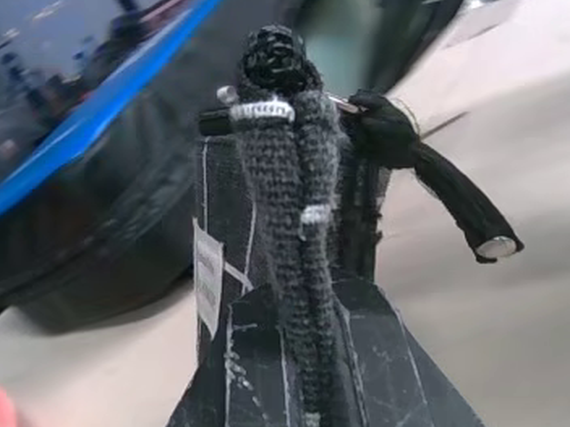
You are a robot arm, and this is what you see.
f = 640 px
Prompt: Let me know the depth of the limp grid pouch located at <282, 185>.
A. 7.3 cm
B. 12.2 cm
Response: A.

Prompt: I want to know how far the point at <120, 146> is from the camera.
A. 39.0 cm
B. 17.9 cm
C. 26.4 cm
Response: A.

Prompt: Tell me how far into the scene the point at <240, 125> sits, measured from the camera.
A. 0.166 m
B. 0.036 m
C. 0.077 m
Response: C.

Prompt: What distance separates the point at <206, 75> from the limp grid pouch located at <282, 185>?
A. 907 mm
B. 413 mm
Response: B.

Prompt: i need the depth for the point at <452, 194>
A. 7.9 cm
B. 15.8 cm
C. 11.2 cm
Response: C.

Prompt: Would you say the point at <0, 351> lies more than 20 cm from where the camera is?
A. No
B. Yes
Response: B.

